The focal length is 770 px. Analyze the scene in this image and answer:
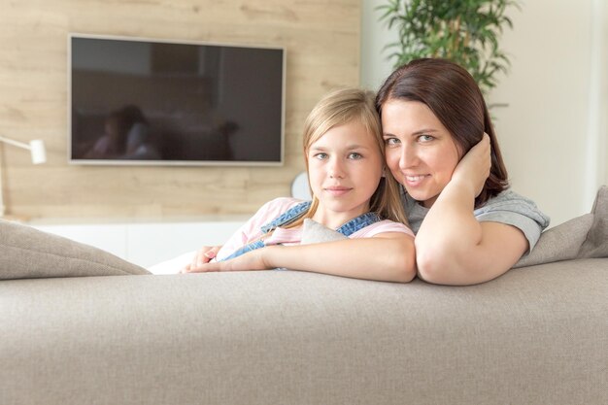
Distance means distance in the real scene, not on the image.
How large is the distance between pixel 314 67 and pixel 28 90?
170cm

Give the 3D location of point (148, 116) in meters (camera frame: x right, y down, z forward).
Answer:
(-0.93, -0.52, 4.62)

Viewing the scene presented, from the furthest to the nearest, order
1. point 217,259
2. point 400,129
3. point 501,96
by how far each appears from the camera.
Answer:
point 501,96 > point 217,259 > point 400,129

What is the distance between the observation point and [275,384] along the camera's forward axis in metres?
1.04

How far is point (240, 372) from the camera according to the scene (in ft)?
3.38

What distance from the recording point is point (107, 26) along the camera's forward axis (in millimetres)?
4480

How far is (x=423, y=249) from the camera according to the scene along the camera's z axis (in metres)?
1.22

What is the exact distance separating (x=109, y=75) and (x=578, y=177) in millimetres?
3421

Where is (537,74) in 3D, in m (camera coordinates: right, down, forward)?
(1.68, -0.92, 5.55)

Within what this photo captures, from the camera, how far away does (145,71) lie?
15.0ft

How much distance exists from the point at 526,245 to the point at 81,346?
79cm

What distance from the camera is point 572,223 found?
1.43 meters

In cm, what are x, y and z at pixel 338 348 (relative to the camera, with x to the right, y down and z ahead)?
(5, 20, 107)

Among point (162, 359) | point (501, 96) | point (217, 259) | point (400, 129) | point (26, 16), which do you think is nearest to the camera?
point (162, 359)

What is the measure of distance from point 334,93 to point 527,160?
417 centimetres

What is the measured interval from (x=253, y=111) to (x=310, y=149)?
3.20 metres

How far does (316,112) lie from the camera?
163 centimetres

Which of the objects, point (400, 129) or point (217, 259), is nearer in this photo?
point (400, 129)

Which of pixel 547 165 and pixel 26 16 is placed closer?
pixel 26 16

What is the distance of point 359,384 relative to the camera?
108cm

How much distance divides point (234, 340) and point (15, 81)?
3754 millimetres

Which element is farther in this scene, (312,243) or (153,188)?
(153,188)

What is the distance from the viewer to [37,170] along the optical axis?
14.6 ft
